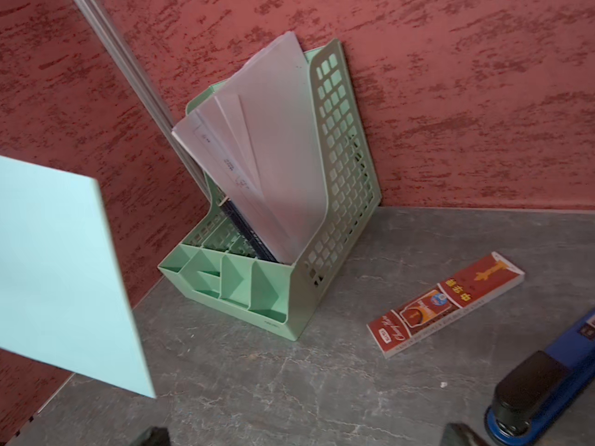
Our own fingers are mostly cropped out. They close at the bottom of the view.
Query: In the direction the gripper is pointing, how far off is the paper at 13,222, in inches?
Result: 2.6 in
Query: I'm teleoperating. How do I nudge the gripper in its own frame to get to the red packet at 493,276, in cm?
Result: right 23.7 cm, down 9.5 cm and forward 28.2 cm
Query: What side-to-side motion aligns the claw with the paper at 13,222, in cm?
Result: left 12.7 cm
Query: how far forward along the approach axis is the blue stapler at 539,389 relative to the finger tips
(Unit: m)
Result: 0.127 m
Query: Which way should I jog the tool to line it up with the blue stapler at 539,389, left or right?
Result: right
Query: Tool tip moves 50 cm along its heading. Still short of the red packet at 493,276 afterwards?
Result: no
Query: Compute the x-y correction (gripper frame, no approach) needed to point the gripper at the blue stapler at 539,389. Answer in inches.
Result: right 7.7 in and down 4.4 in
